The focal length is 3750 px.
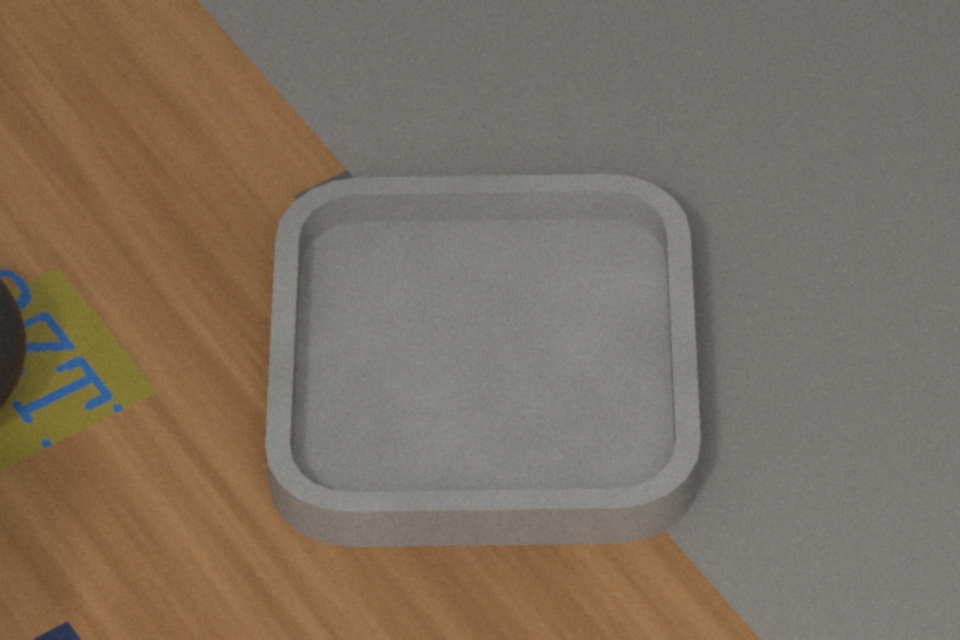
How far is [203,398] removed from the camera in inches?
33.92

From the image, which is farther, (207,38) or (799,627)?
(207,38)

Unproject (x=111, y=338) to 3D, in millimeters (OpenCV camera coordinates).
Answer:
(-86, 4, 874)

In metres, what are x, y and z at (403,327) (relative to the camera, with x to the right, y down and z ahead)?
(-0.018, 0.002, 0.870)

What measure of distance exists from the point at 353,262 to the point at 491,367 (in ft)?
0.152

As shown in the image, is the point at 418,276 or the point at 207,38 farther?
the point at 207,38

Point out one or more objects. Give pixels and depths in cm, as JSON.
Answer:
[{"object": "tray", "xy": [483, 362], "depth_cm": 86.3}]

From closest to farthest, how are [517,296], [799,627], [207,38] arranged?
1. [799,627]
2. [517,296]
3. [207,38]

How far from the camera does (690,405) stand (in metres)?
0.841

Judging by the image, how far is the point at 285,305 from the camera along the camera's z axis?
0.863 m

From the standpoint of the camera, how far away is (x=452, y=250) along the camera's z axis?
886 mm

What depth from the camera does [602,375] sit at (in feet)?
2.820

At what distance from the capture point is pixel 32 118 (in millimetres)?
922

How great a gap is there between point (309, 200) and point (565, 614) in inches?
5.04

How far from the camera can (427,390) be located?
2.814ft

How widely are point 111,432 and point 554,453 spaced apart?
10.2cm

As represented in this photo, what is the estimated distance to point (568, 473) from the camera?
84.1 centimetres

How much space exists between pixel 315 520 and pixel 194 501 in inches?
1.23
